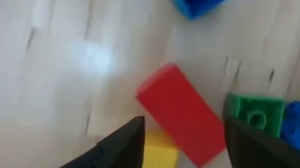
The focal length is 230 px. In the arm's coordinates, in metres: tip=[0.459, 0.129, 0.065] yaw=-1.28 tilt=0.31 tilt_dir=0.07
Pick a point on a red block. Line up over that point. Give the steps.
Red block: pixel (181, 115)
Spot straight below the gripper: (179, 116)
Gap right in the picture ≈ 0.001 m
Gap up in the picture ≈ 0.001 m
Picture right, in the arm's axes = (cos(yaw), sin(yaw)) = (cos(-1.28), sin(-1.28)) = (0.287, -0.958)
Picture up, in the arm's axes = (-sin(yaw), cos(yaw)) = (0.958, 0.287)
Move = gap right × picture right + gap up × picture up = 0.001 × (0.287, -0.958) + 0.001 × (0.958, 0.287) = (0.001, -0.001) m
Target = tip + move = (0.459, 0.129) + (0.001, -0.001) = (0.460, 0.128) m
Length of the move = √(0.001² + (-0.001)²) = 0.001 m
Lined up already (within 0.02 m)? 0.001 < 0.02, so yes
